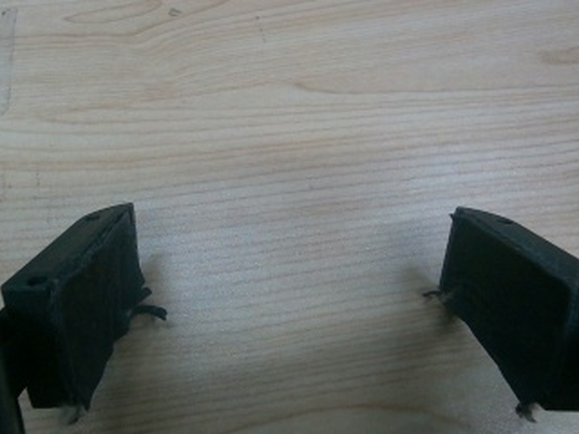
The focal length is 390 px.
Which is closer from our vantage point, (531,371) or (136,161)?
(531,371)

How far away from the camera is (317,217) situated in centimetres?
11.2

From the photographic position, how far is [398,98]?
0.443ft

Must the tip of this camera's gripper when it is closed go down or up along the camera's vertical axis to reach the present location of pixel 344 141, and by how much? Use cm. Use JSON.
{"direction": "up", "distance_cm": 3.1}

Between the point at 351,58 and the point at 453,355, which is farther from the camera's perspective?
the point at 351,58

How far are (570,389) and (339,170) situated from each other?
7.4cm

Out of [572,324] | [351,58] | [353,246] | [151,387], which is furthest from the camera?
[351,58]

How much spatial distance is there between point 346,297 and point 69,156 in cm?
9.2

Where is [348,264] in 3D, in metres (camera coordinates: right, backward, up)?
(0.015, -0.107, -0.013)

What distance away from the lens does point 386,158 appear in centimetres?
12.4

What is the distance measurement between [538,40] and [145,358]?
17.2 centimetres

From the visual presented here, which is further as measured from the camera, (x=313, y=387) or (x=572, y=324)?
(x=313, y=387)

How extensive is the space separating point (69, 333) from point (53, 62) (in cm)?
11.4

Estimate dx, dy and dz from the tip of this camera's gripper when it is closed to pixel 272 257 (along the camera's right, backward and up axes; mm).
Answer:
(-4, 8, -3)

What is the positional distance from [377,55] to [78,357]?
13.4 cm

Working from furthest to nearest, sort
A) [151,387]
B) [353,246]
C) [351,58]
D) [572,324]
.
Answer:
[351,58]
[353,246]
[151,387]
[572,324]

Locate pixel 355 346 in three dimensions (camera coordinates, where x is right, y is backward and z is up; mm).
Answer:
(16, -97, -32)

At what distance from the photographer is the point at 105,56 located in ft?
0.44

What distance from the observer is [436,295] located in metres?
0.10

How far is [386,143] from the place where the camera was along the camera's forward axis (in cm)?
12.6

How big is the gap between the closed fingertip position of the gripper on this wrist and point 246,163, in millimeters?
27

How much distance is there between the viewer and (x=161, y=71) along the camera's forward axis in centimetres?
13.4

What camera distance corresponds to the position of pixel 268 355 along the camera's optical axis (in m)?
0.10

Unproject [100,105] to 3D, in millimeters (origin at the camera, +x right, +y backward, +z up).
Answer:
(-63, -125, 37)

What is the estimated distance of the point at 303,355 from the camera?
95 mm

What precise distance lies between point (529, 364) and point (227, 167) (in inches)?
3.40

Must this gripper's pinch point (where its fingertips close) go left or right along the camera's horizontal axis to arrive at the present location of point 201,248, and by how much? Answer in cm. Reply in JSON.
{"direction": "left", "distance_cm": 2.4}
